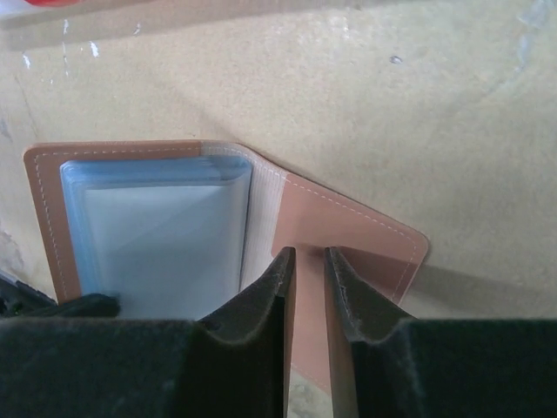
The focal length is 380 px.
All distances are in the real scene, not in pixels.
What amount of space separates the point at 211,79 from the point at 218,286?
0.092 metres

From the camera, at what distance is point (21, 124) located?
0.899ft

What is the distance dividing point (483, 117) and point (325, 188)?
0.060 m

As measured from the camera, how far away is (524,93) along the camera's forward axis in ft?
0.307

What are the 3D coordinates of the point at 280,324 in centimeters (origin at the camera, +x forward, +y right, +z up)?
(8.4, 0.1, -2.6)

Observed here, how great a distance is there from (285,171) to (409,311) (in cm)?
7.4

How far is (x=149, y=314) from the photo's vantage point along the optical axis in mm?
179

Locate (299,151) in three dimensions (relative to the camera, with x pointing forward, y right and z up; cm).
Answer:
(14.4, 0.8, 2.2)

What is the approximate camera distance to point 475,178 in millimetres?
109

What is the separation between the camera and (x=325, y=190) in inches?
5.66

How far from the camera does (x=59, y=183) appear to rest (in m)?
0.144

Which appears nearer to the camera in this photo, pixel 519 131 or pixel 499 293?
pixel 519 131

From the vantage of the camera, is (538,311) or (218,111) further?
(218,111)

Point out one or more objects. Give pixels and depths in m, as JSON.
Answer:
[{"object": "blue sleeves", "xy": [155, 235], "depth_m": 0.157}]

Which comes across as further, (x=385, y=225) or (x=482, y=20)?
(x=385, y=225)

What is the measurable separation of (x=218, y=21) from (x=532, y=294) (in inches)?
5.67

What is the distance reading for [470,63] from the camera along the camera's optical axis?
0.098m

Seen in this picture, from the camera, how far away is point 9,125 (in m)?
0.288
